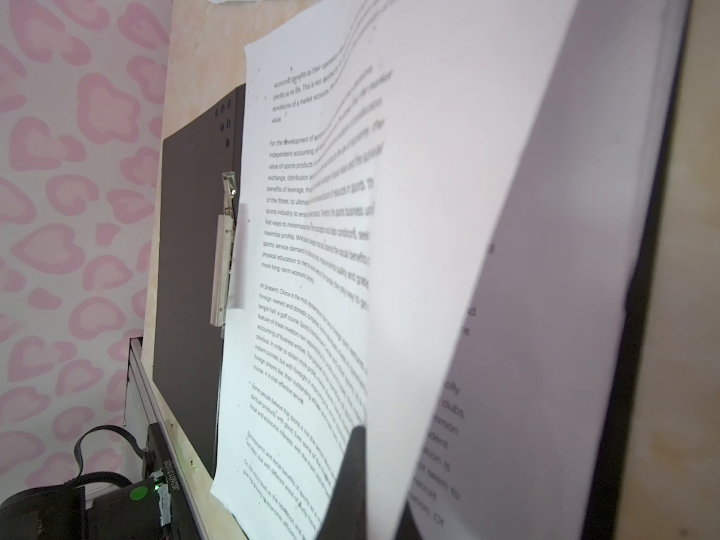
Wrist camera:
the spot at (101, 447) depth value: 572 millimeters.
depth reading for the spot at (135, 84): 479 millimeters.
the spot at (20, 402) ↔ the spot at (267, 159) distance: 610 millimeters.
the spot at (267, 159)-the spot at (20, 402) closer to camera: The spot at (267, 159).
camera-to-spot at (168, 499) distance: 318 millimeters.
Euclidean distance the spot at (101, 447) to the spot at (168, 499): 389 millimeters.
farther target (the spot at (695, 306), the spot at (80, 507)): The spot at (80, 507).
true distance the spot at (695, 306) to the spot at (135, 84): 654 millimeters.
